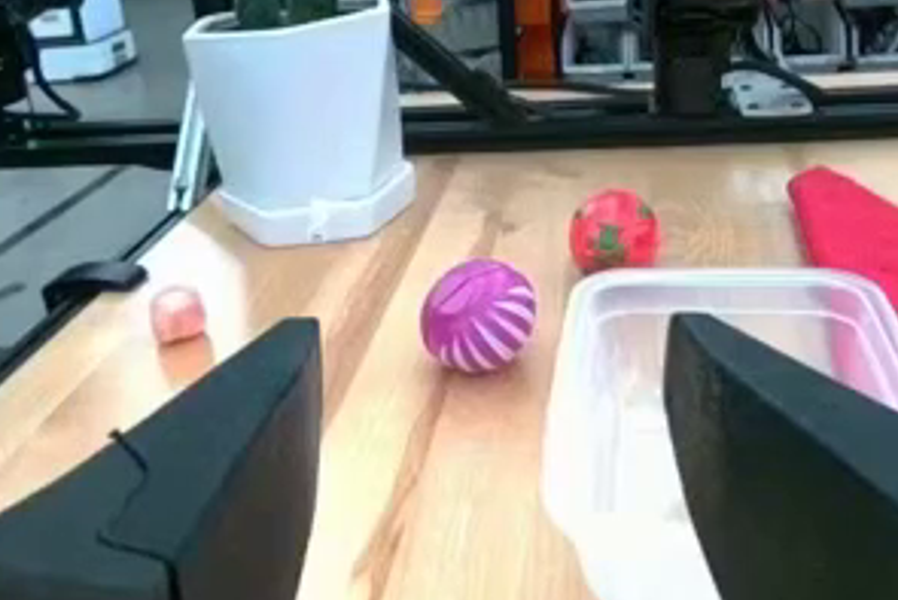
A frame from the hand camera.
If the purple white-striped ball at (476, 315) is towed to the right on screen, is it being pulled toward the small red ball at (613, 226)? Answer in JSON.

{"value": "yes"}

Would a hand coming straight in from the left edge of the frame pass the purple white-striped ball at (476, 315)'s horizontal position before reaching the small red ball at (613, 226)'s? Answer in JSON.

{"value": "yes"}

